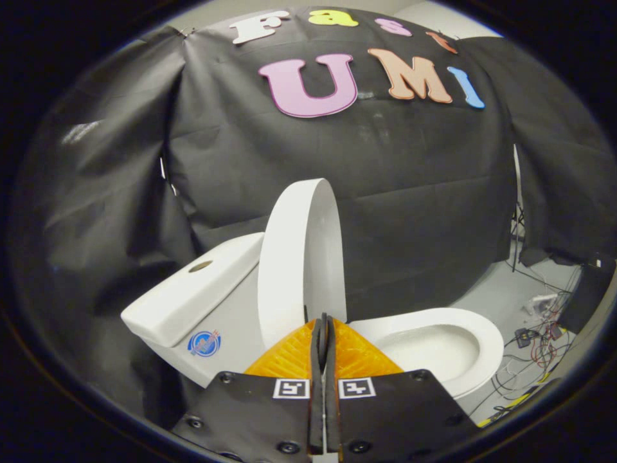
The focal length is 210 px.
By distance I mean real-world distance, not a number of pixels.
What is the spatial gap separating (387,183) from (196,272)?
1.995ft

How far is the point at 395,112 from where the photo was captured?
575mm

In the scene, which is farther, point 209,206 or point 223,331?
point 209,206

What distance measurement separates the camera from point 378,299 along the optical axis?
0.73 metres

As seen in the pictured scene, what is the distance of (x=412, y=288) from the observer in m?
0.74

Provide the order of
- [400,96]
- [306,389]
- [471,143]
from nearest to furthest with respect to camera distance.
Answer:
[306,389], [400,96], [471,143]

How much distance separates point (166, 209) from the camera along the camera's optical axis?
0.48 m

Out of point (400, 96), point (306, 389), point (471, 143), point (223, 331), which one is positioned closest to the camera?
point (306, 389)

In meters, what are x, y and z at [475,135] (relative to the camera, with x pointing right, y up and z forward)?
(0.712, 0.504, 0.610)

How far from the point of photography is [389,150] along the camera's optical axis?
611mm

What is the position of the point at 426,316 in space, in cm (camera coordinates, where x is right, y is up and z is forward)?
(26.0, -21.6, 38.2)

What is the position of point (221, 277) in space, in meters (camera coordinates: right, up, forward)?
(-0.115, -0.067, 0.253)

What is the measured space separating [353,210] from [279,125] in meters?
0.39

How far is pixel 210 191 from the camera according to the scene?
0.58 m

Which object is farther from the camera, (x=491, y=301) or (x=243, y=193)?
(x=491, y=301)

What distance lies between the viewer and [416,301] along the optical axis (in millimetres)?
759

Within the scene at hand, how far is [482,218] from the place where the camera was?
702 mm

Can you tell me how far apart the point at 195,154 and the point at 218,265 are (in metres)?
0.49

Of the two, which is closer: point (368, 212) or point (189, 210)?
point (189, 210)

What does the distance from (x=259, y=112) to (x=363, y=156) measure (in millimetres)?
372

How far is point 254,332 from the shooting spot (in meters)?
0.27

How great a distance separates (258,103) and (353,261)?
2.245 feet

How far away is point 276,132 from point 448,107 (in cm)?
70.9
